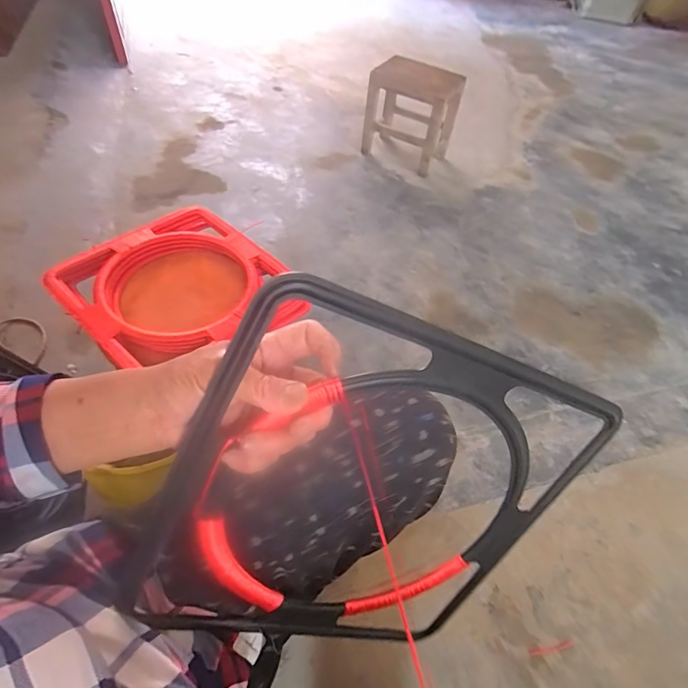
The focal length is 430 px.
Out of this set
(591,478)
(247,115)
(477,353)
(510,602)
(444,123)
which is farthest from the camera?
(247,115)

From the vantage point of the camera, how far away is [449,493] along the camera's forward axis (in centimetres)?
85.8

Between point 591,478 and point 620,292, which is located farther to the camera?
point 620,292

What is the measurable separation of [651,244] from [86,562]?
1710mm

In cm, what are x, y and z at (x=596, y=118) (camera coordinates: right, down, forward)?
(113.6, -101.4, 194.9)

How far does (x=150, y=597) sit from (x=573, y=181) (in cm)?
179.6

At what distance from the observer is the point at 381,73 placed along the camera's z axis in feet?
4.732

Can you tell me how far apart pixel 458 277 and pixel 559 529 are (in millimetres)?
724

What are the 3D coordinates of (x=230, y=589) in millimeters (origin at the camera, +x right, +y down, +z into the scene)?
(-94, 204, 360)

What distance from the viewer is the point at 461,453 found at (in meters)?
0.940

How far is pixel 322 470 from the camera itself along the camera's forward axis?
1.358 feet

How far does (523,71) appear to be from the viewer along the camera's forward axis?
85.94 inches

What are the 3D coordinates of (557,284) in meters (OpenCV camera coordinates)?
(0.634, -0.176, 1.285)

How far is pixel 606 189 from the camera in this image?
157.7cm

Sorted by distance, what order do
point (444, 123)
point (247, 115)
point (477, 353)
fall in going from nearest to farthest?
point (477, 353)
point (444, 123)
point (247, 115)

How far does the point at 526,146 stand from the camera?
5.659ft

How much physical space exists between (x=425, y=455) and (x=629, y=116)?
2.297 m

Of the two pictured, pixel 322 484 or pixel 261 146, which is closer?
pixel 322 484

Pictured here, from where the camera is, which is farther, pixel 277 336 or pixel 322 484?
pixel 322 484

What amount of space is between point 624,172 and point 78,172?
1.925 metres

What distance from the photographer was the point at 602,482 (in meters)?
0.850

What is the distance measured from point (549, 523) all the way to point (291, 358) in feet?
2.368

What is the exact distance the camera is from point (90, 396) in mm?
297
